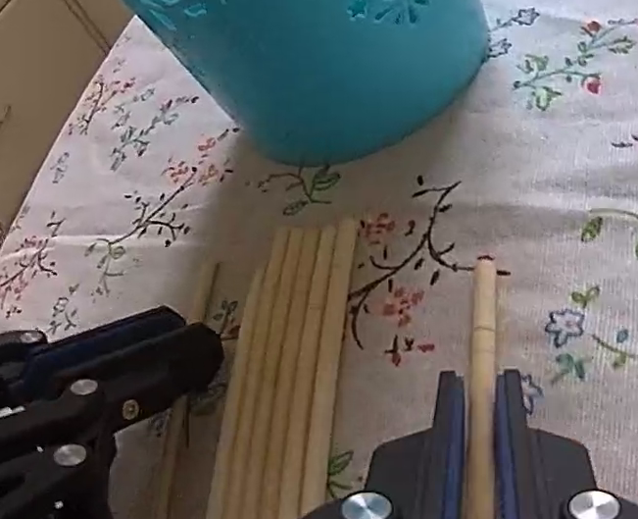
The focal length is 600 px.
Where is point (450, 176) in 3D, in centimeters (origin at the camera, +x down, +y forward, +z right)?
(-2.4, 17.2, 3.8)

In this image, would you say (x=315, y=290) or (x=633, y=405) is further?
(x=315, y=290)

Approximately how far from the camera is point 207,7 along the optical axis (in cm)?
15.0

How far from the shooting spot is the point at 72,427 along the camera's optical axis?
11.9cm

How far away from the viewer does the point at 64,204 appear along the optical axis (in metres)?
0.290

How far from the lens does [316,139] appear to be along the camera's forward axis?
19.4 centimetres

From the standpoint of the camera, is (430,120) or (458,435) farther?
(430,120)

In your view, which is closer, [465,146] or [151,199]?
[465,146]

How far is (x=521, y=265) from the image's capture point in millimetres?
143

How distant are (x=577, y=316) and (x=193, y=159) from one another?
174 mm

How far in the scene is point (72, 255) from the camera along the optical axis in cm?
25.8

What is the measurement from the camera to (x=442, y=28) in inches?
6.83

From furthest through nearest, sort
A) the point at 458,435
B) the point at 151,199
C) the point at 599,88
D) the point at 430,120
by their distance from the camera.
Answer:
the point at 151,199 → the point at 430,120 → the point at 599,88 → the point at 458,435

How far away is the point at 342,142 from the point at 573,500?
142 millimetres

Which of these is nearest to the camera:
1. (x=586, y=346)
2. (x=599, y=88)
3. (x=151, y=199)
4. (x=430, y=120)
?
(x=586, y=346)

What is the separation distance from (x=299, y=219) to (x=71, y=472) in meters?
0.112

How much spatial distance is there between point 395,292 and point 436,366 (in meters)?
0.026

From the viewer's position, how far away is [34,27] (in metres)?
1.304

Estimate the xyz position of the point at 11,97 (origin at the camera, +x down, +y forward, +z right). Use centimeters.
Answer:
(-36.0, 126.5, -75.2)

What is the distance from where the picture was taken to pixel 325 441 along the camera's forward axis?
142 millimetres

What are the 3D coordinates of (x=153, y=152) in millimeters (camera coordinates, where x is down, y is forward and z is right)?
(-48, 271, -78)

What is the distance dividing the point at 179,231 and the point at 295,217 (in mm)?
54

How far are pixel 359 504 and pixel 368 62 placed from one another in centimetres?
12.8
